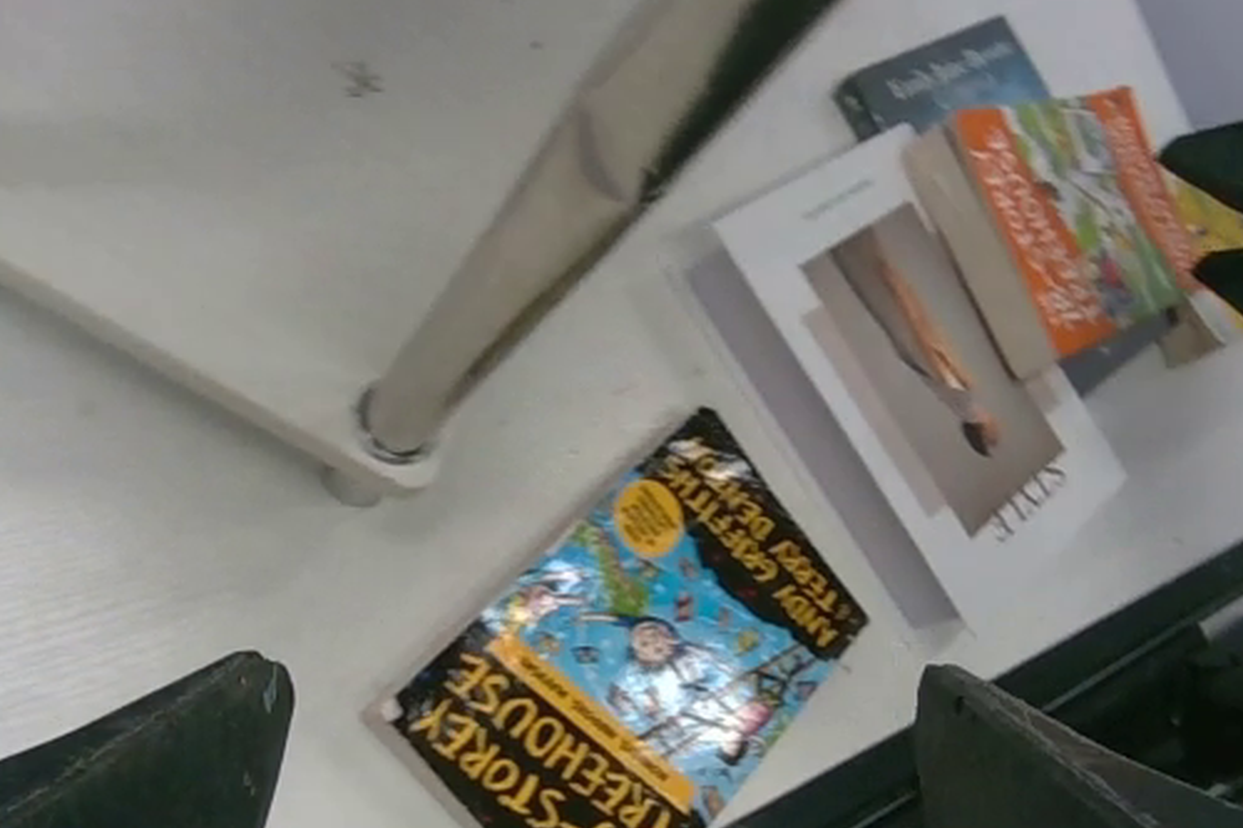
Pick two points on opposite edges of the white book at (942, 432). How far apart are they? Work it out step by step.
Physical span ≈ 22.2 cm
Endpoints: (785, 185), (1036, 579)
Span in pixels = √((1036 - 785)² + (579 - 185)²) = 467 px
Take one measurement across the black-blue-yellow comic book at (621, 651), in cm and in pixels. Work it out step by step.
Physical span ≈ 12.7 cm
Endpoints: (536, 562), (744, 780)
Span in pixels = √((744 - 536)² + (780 - 562)²) = 301 px
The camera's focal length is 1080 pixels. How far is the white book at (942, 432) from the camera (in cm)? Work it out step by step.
Depth = focal length · physical span / span in pixels = 1080 · 22.2 / 467 = 51.3 cm
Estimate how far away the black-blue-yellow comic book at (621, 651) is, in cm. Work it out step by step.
Depth = focal length · physical span / span in pixels = 1080 · 12.7 / 301 = 45.6 cm
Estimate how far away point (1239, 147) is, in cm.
42.9
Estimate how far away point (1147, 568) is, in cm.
62.3
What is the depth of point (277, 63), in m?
0.372
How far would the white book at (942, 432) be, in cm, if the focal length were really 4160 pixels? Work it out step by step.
Depth = focal length · physical span / span in pixels = 4160 · 22.2 / 467 = 197.8 cm
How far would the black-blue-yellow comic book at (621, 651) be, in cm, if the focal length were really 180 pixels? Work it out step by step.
Depth = focal length · physical span / span in pixels = 180 · 12.7 / 301 = 7.6 cm
